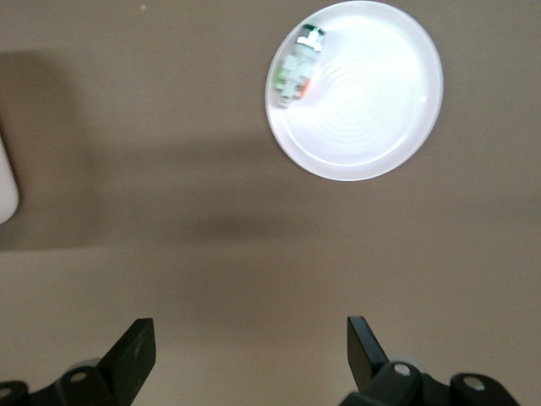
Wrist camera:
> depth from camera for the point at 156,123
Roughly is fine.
40cm
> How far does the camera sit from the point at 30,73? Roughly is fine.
40cm
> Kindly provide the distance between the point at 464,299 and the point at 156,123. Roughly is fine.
45cm
